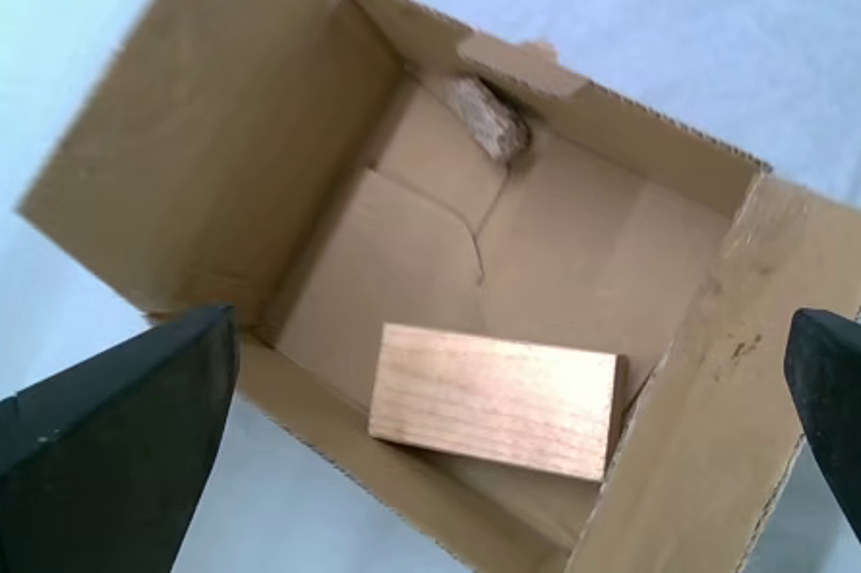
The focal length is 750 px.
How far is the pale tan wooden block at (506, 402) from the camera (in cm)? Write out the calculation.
Physical size: about 12.6 cm
Edges: (375, 384), (613, 418)
Size in the image = sqrt((613 - 375)^2 + (418 - 384)^2) = 240 px
Distance = focal length * physical size / size in the image = 750 * 12.6 / 240 = 39.4 cm
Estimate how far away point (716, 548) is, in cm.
23.4
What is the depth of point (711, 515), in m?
0.24
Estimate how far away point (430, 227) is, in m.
0.45
